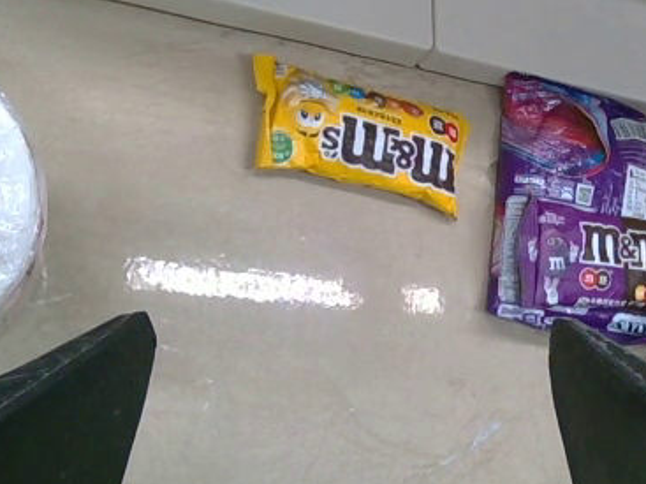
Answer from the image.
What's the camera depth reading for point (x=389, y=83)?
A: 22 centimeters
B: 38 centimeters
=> B: 38 centimeters
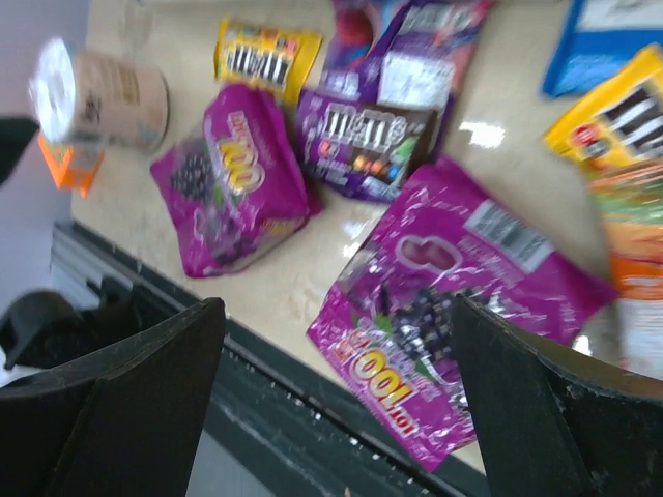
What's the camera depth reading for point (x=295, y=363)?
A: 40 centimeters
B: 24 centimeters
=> A: 40 centimeters
